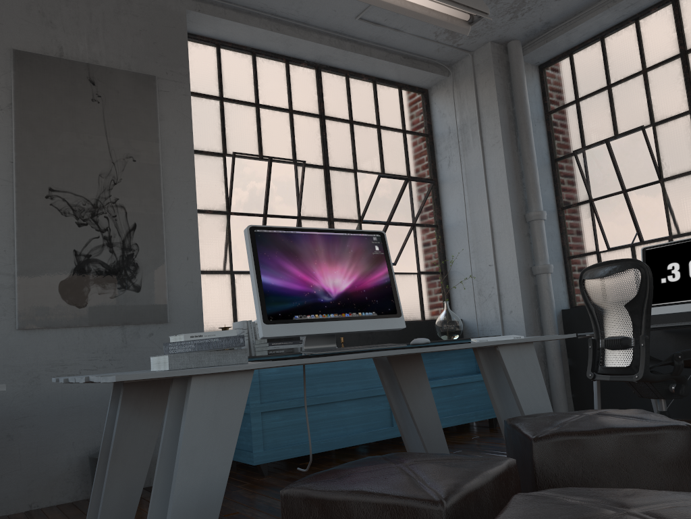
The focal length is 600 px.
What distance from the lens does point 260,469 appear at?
3601 millimetres

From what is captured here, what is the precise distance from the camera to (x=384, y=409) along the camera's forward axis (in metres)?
4.13

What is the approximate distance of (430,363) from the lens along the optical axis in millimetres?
4670

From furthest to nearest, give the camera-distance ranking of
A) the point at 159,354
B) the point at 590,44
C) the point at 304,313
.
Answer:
the point at 590,44 → the point at 159,354 → the point at 304,313

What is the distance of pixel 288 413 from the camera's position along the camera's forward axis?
3.71m

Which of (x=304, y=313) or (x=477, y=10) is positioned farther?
(x=477, y=10)

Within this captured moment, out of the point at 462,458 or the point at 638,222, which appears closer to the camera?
the point at 462,458

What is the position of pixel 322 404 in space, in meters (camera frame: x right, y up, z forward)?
(-0.15, -0.83, 3.86)

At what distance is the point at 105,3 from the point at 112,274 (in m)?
1.78

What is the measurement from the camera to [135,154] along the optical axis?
3826mm

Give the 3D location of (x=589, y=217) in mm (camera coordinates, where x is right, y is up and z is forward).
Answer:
(2108, 503, 5169)

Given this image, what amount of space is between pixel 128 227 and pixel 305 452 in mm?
1783

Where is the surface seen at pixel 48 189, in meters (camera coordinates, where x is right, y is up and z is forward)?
(-1.74, 0.51, 3.50)

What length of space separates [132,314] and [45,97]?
1.39 m

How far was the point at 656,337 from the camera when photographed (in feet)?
14.9

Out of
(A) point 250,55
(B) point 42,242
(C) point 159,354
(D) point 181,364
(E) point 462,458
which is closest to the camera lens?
(E) point 462,458

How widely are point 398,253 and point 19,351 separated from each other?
338cm

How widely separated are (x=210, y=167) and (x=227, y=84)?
710mm

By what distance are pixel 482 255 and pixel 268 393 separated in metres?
2.51

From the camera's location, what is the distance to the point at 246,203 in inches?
180

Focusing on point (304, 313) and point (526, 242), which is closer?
point (304, 313)

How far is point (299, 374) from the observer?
12.5 feet

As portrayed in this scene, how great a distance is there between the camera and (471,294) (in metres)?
5.41
